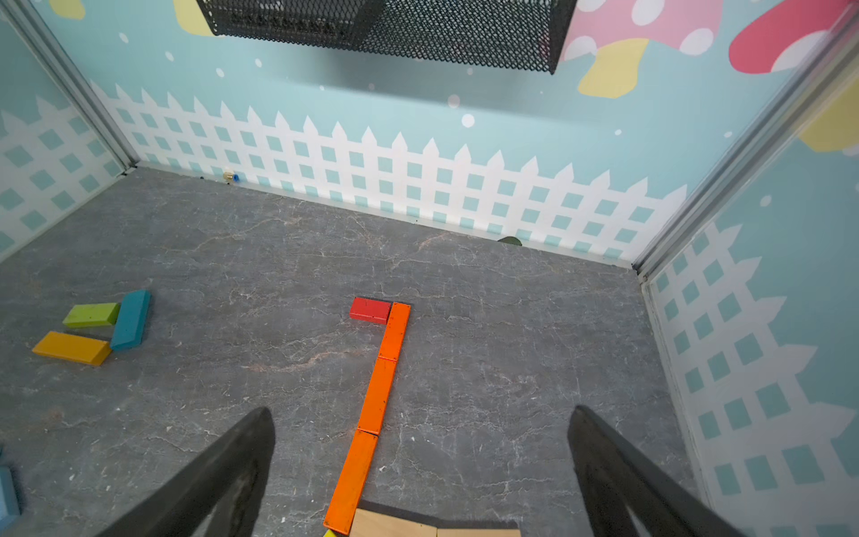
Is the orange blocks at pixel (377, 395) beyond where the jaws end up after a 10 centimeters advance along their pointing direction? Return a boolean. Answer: true
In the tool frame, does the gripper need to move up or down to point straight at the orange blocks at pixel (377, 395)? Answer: down
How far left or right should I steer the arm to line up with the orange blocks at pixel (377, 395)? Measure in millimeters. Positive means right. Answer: -63
